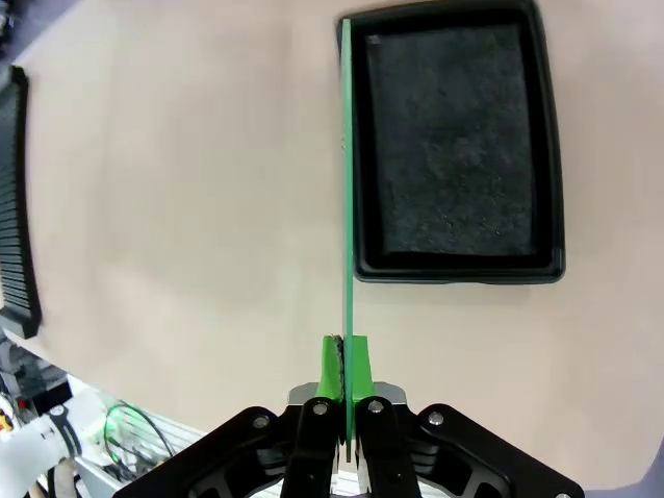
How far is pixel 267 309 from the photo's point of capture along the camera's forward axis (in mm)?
319

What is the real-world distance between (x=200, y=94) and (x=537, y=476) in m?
0.360

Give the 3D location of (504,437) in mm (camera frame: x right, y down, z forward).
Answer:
(141, 153, 256)

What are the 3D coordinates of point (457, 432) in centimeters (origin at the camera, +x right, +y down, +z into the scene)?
(3.5, 5.1, 9.2)

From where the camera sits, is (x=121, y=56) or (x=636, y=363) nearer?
(x=636, y=363)

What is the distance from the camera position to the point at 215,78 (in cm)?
30.5

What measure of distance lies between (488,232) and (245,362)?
9.68 inches

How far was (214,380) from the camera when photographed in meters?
0.361

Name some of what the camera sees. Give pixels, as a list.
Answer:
- PCB (349, 187)

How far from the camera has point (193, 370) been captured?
0.372 meters

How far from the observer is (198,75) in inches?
12.28

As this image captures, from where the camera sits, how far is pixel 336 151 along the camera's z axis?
0.274 meters

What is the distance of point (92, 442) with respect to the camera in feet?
2.145

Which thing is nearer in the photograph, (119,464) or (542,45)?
(542,45)

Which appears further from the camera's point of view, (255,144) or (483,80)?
(255,144)

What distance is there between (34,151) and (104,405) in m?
0.587

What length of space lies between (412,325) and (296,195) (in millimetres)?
135

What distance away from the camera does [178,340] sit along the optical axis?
0.372 meters
